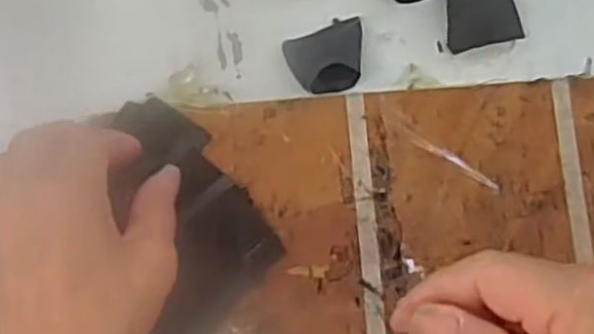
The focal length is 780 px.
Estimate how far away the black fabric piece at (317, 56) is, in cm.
41.3
